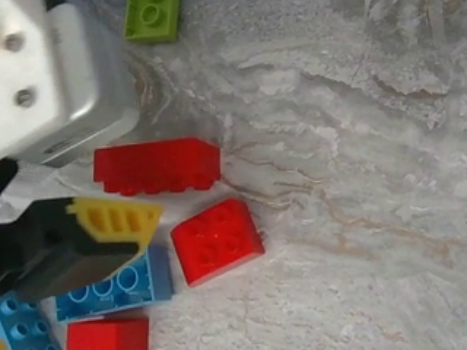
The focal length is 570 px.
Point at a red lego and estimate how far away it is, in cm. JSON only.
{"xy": [216, 239], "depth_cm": 30.0}
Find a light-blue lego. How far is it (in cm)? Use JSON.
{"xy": [142, 283], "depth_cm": 30.7}
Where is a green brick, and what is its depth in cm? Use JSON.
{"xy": [151, 21], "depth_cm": 35.6}
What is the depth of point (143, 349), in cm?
31.5
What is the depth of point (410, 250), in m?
0.286
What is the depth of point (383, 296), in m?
0.285
